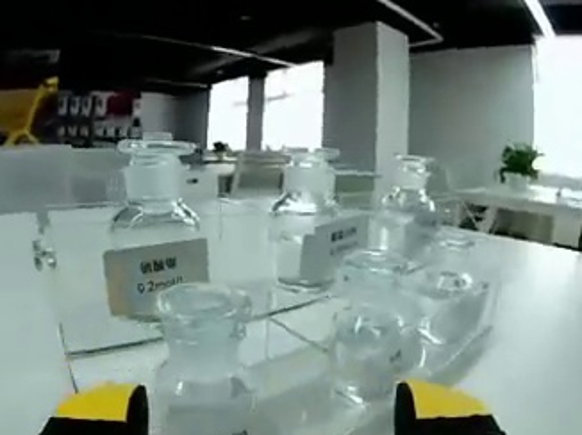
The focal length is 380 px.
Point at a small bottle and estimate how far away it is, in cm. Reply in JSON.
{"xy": [306, 205], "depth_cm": 23.5}
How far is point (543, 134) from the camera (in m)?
3.72
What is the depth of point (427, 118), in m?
4.99
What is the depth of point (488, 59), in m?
4.22
